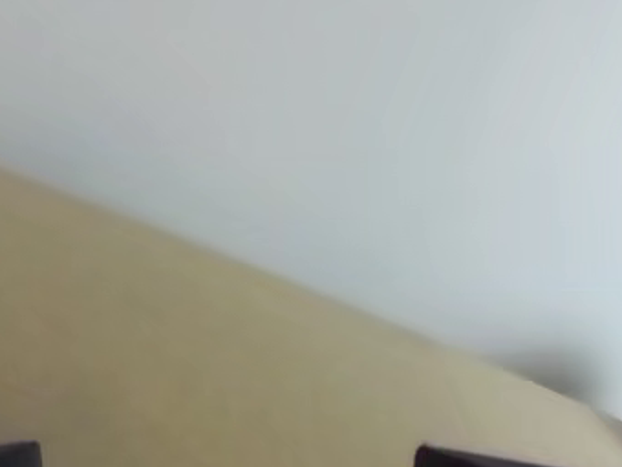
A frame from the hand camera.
viewer distance to the point at (185, 387) (m):
0.32
the point at (182, 19) → the point at (185, 387) length (m):
0.42
the point at (370, 385) z-depth (m):
0.42
the point at (370, 385) to the point at (268, 235) dist (m):
0.32
depth at the point at (268, 235) (m):
0.71
viewer distance to the point at (472, 8) (m):
0.65
viewer distance to the point at (182, 19) (m):
0.60
